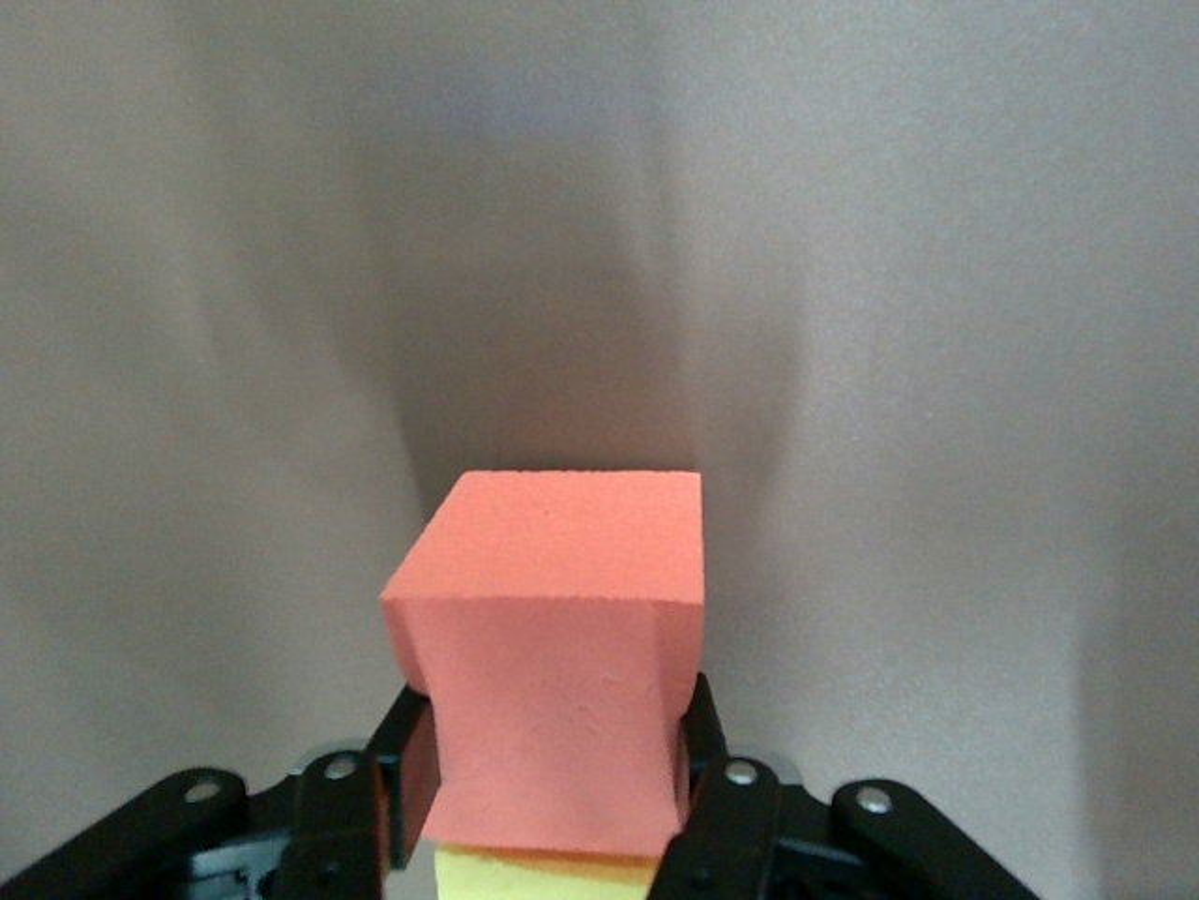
Width across the orange block at x=544, y=608, please. I need it in mm. Roughly is fine. Number only.

54

What's the biggest dimension of the orange block at x=544, y=608? I need it in mm. Roughly is fine. Number only.

79

Okay, the yellow block at x=473, y=872 versus the orange block at x=544, y=608: which one's closer to the camera?

orange block

